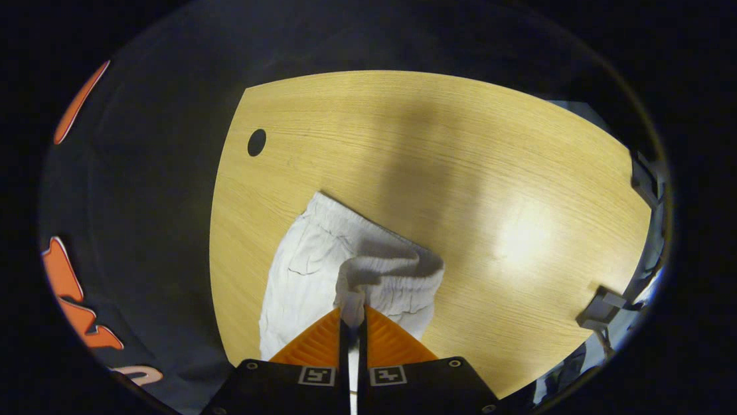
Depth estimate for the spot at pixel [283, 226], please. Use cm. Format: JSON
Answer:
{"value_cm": 27.6}
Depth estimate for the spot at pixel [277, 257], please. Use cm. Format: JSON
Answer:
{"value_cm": 27.1}
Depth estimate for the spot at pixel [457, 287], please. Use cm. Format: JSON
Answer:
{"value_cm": 18.6}
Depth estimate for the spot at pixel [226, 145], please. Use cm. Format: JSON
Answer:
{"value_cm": 35.6}
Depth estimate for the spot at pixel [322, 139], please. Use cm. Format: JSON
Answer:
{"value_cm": 25.5}
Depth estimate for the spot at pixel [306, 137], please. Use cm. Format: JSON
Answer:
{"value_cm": 26.7}
